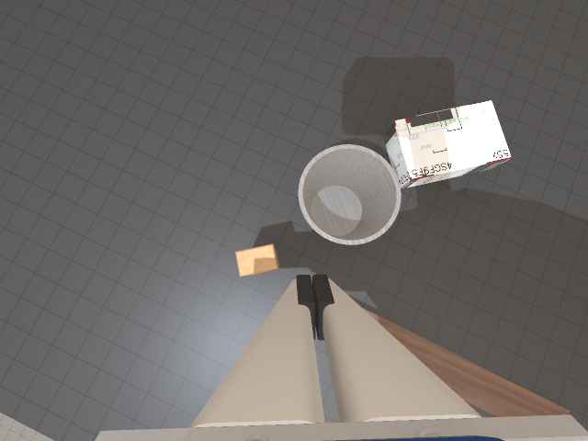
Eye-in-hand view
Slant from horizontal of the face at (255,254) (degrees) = 0
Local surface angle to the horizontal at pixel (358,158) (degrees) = 81
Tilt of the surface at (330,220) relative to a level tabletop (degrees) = 0
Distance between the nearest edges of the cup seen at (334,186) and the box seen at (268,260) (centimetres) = 2.4
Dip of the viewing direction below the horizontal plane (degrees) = 81
